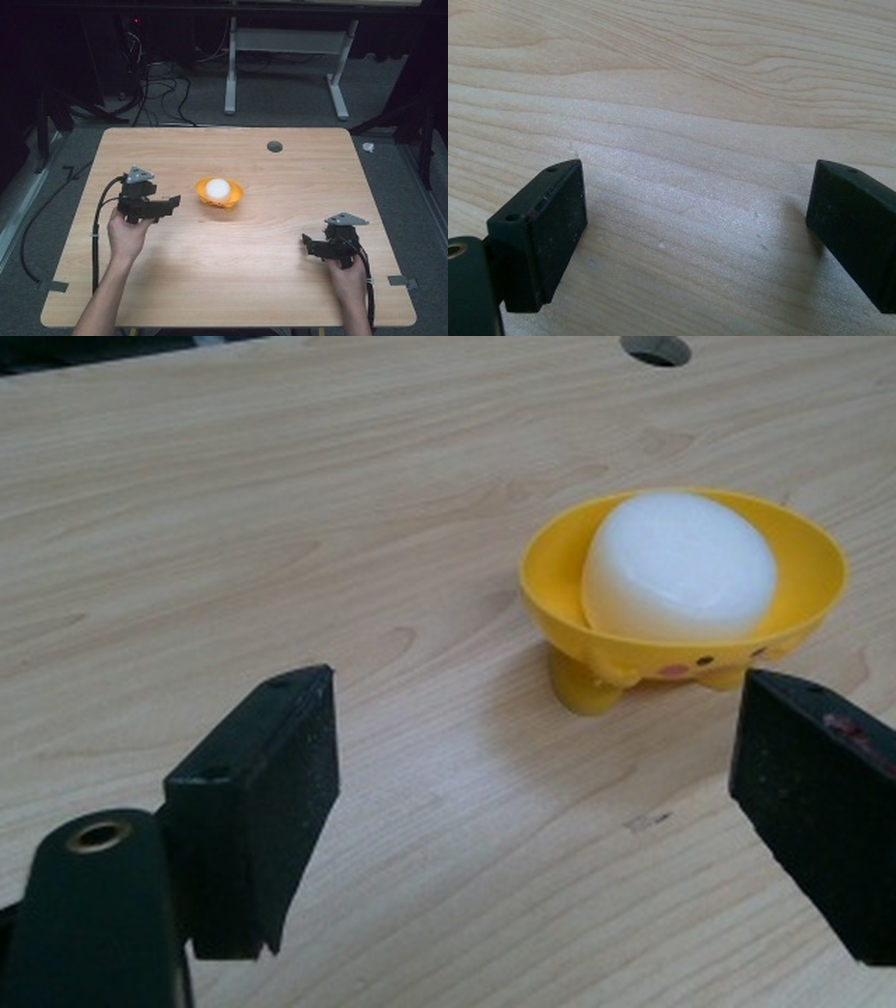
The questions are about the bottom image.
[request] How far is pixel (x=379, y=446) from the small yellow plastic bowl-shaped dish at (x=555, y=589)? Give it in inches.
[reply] approximately 6.0 in
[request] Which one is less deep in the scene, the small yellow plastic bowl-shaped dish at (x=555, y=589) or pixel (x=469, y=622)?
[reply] the small yellow plastic bowl-shaped dish at (x=555, y=589)
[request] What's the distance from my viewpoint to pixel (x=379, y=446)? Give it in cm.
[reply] approximately 32.3 cm
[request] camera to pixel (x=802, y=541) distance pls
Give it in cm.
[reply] approximately 23.2 cm
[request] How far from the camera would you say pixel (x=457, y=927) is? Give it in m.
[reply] approximately 0.193 m
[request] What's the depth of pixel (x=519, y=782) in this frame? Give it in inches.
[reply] approximately 8.7 in
